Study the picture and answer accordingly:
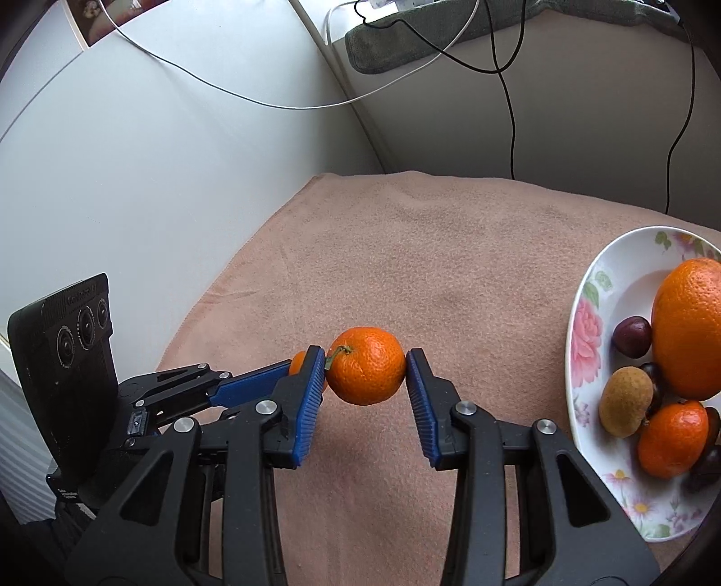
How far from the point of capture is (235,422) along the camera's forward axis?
0.069 metres

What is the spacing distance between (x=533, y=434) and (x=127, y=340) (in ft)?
1.283

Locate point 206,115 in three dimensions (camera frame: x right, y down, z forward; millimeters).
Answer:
(-195, -213, 260)

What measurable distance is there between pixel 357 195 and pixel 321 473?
0.284 metres

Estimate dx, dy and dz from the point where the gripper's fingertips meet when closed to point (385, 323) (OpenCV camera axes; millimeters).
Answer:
(15, -9, 64)

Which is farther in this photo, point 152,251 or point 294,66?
point 294,66

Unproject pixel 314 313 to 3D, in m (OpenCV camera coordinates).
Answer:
(-0.040, 0.024, 0.228)

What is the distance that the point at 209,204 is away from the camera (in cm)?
30.3

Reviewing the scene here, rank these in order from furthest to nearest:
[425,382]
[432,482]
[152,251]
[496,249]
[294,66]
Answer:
[294,66], [152,251], [496,249], [432,482], [425,382]

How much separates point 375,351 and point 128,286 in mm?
311

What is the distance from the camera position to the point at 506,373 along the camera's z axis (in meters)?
0.135

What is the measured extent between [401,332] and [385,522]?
4.79 inches

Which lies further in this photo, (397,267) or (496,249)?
(397,267)

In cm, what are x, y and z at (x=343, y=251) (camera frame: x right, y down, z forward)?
(-1.8, -3.2, 26.4)

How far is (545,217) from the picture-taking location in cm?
18.3

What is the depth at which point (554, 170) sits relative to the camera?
28.7 centimetres

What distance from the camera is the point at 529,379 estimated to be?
12.6 centimetres

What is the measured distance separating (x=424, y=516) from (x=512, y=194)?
249mm

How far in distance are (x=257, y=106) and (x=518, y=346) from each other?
1.324 ft

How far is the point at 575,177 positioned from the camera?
0.270 m

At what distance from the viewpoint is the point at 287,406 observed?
0.080 metres

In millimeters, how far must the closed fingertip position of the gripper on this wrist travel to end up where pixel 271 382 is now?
64

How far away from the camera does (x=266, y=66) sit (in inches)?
11.41

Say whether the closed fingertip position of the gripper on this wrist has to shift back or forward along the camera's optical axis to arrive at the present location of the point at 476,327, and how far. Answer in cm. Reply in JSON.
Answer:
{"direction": "forward", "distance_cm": 3.0}

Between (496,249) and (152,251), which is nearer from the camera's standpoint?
(496,249)

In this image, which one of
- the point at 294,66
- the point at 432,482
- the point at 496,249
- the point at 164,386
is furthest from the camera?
the point at 294,66

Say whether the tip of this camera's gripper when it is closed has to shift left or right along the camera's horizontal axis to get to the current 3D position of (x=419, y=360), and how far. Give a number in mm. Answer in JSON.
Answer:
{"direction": "right", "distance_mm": 22}
